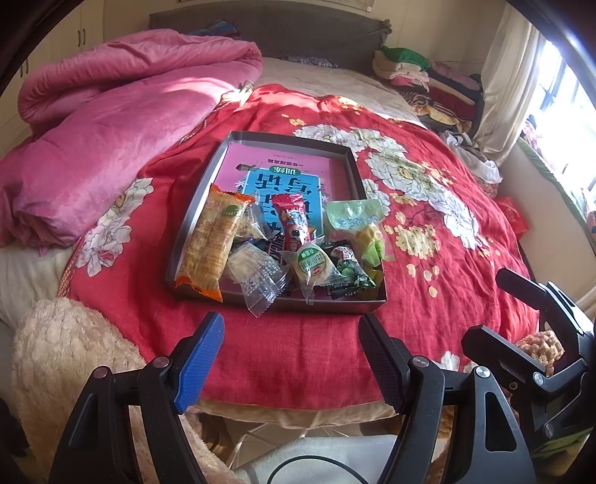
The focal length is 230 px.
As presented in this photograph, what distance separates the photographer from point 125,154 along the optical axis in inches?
10.38

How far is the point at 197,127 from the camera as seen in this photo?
0.407 metres

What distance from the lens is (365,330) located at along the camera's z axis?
107mm

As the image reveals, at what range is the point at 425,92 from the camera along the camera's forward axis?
1.185 metres

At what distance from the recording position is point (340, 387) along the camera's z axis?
20.8 cm

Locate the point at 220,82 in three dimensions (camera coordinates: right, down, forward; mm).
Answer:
(-212, -507, 508)

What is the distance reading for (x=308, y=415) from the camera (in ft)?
0.736

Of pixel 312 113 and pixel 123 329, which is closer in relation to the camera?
pixel 123 329

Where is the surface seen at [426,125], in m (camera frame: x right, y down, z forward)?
(0.998, -0.974, 1.314)

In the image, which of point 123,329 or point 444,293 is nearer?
point 123,329

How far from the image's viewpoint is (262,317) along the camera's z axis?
22.6 centimetres

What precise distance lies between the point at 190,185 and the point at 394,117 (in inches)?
32.54

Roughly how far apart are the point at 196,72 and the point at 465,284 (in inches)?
33.90

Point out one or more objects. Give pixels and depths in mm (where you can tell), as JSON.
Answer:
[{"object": "grey cardboard box lid", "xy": [193, 219]}, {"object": "cream fluffy blanket", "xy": [67, 357]}, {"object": "long orange biscuit pack", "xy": [214, 242], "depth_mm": 190}, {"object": "rolled pink quilt", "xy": [112, 123]}, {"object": "green pea bag", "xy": [350, 270], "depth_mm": 222}, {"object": "red stick pack", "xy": [295, 222], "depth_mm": 235}]

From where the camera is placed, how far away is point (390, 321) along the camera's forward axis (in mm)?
238

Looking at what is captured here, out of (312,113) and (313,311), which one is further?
(312,113)

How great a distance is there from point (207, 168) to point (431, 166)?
53.2 cm

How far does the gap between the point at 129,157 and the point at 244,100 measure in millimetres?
395
